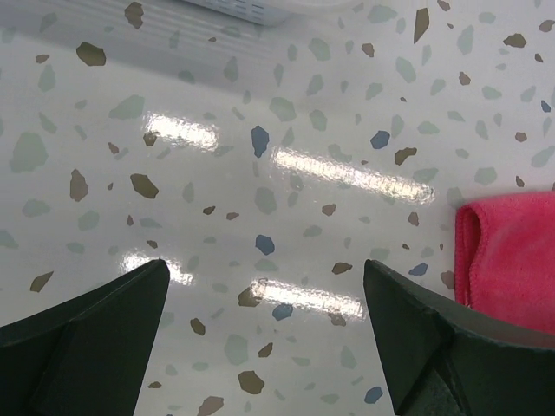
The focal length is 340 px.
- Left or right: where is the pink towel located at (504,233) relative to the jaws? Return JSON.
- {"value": "right"}
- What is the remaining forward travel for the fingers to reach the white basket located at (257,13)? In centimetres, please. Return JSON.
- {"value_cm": 14.3}
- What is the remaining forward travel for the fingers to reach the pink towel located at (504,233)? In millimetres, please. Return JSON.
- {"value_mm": 70}
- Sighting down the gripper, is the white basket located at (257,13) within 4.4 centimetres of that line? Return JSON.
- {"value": false}
